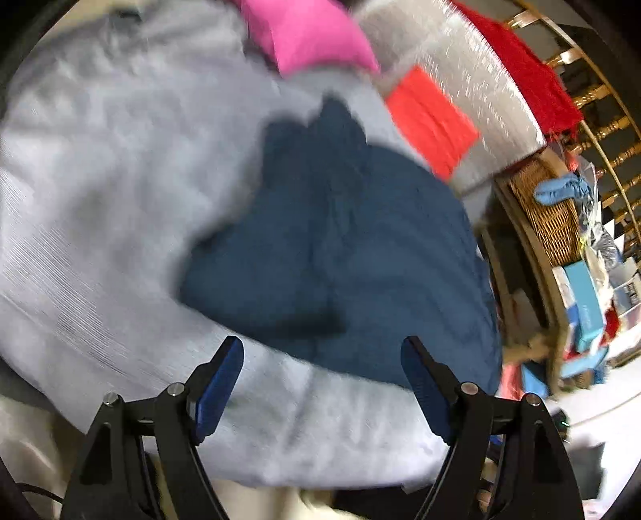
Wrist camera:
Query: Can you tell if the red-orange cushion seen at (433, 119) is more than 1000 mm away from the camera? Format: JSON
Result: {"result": false}
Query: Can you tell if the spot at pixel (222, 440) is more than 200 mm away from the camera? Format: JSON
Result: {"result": false}
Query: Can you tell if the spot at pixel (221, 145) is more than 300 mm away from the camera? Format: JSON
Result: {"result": false}
